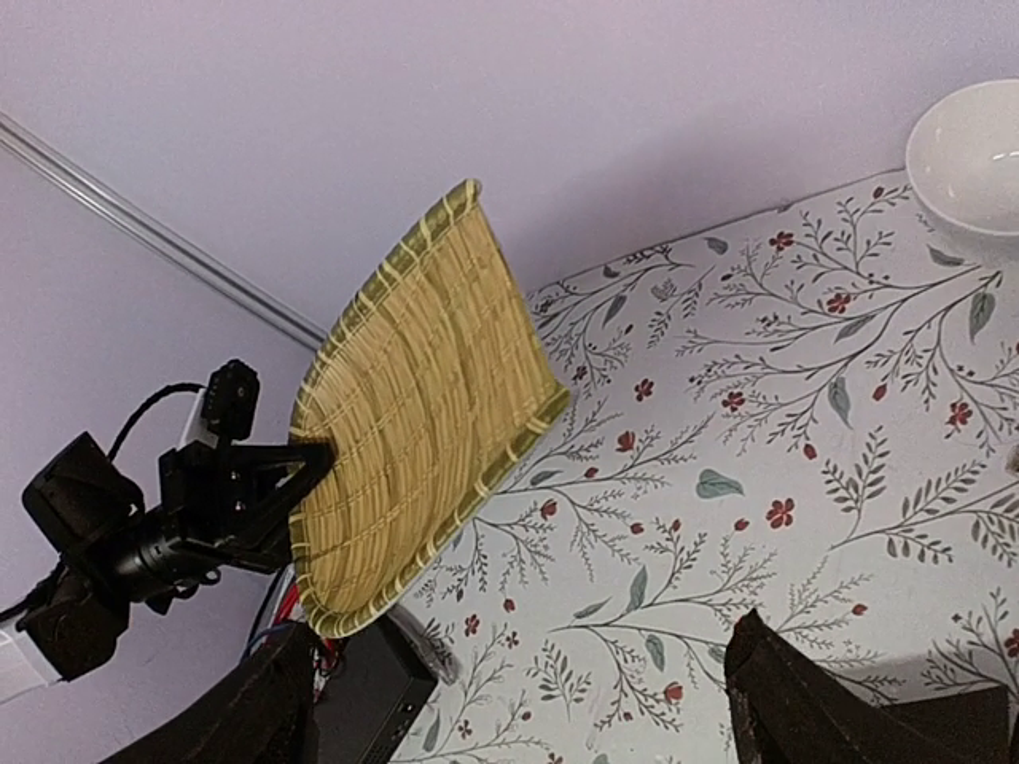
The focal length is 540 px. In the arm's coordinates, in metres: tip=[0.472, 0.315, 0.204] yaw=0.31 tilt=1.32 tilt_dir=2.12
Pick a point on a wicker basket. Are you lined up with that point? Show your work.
Wicker basket: at (430, 385)
Going straight down, the gripper lands at: (806, 704)
Offset right in the image: about -0.080 m
Offset up in the image: about 0.147 m
Image right, in the arm's axes = (cos(yaw), sin(yaw)) = (cos(0.31), sin(0.31)) = (0.952, 0.305)
Image up, in the arm's axes = (-sin(yaw), cos(yaw)) = (-0.305, 0.952)
Move = offset right * image right + offset up * image up = -0.080 * (0.952, 0.305) + 0.147 * (-0.305, 0.952) = (-0.121, 0.116) m
New position = tip + move = (0.472, 0.315) + (-0.121, 0.116) = (0.351, 0.431) m
Length of the move = sqrt((-0.121)^2 + 0.116^2) = 0.168 m
Lined up (within 0.02 m)? 0.168 >= 0.02, so no
